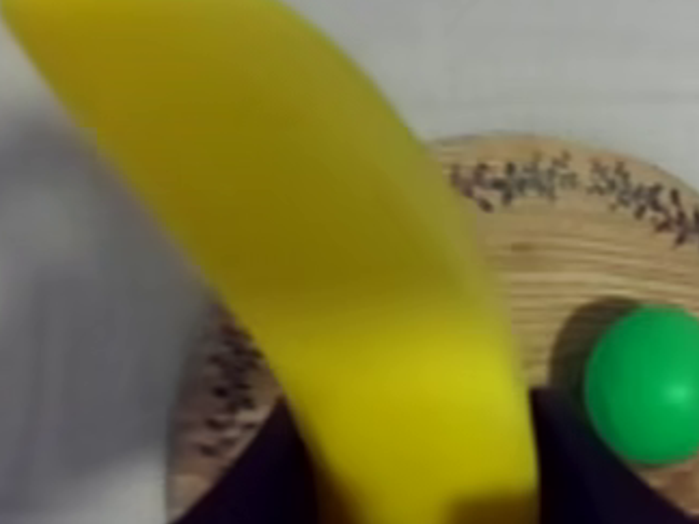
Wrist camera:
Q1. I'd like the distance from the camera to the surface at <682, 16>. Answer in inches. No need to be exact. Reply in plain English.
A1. The estimated depth of the surface at <682, 16> from the camera is 16 inches.

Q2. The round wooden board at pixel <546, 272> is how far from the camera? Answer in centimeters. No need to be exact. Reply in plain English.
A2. The round wooden board at pixel <546, 272> has a depth from the camera of 38 centimeters.

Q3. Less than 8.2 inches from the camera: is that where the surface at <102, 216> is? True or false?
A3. False.

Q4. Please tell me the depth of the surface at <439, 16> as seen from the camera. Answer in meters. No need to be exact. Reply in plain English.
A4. The surface at <439, 16> is at a depth of 0.39 meters.

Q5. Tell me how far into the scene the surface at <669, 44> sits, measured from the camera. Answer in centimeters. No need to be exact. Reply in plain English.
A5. The surface at <669, 44> sits 41 centimeters from the camera.

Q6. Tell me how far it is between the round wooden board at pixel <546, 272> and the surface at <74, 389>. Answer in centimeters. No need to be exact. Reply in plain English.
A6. The segment joining the round wooden board at pixel <546, 272> and the surface at <74, 389> has a length of 22 centimeters.

